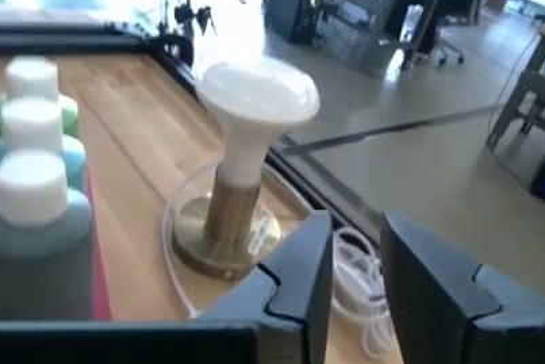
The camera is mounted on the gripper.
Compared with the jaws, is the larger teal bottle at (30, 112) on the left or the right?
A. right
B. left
B.

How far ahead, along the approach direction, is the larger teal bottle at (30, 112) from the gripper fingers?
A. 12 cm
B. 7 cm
A.

